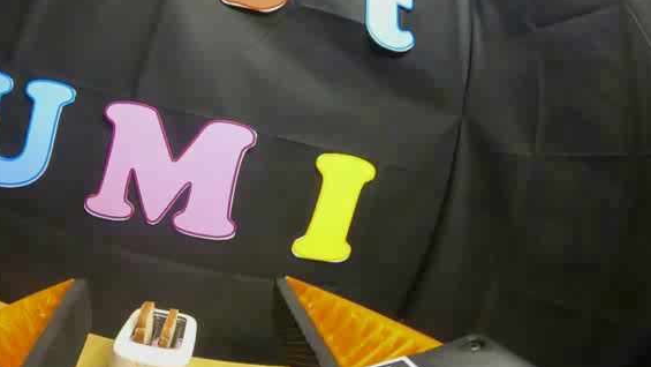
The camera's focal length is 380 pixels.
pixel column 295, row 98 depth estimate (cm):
84.3
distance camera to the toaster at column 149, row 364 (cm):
44.4
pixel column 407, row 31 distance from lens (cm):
94.1
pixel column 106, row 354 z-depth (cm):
61.7
